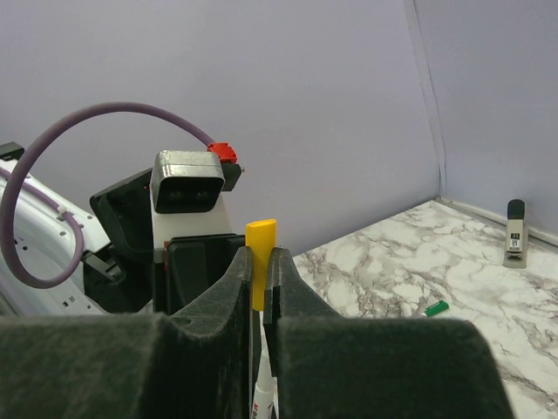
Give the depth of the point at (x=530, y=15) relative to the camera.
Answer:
about 0.521 m
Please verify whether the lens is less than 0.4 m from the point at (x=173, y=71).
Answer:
no
